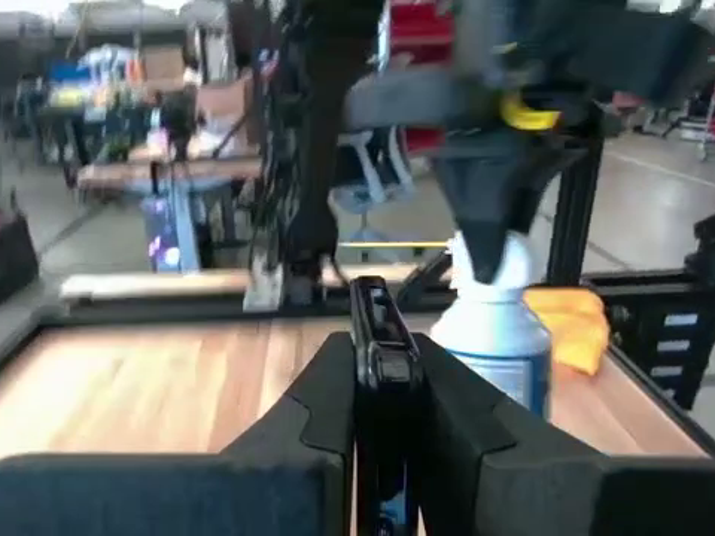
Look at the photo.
lens-to-point (58, 96) distance = 14 feet
lens-to-point (192, 145) distance = 8 feet
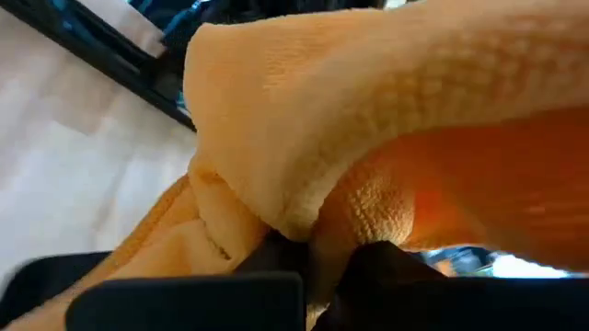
lens-to-point (39, 15) distance = 1 foot
lens-to-point (48, 234) distance = 1 foot
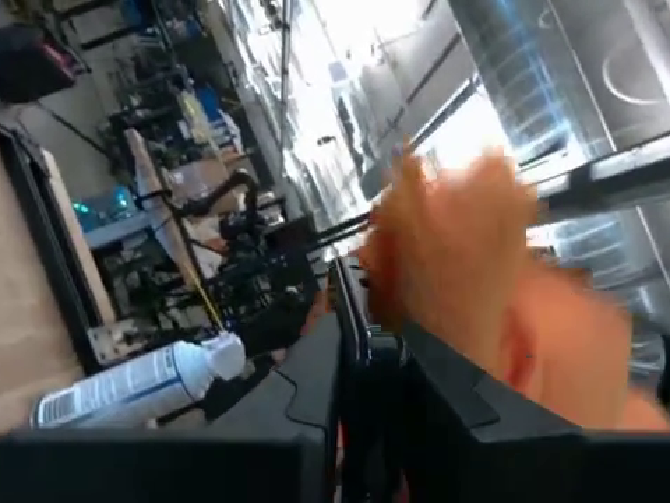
lens-to-point (320, 132) distance = 17 feet
lens-to-point (228, 182) distance = 8 feet
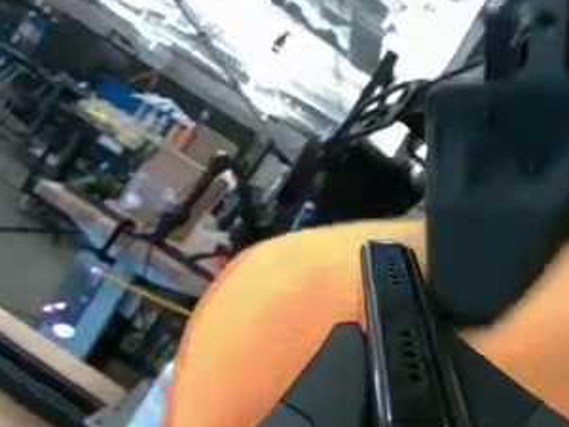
lens-to-point (40, 74) distance = 17 feet
lens-to-point (110, 200) distance = 8 feet
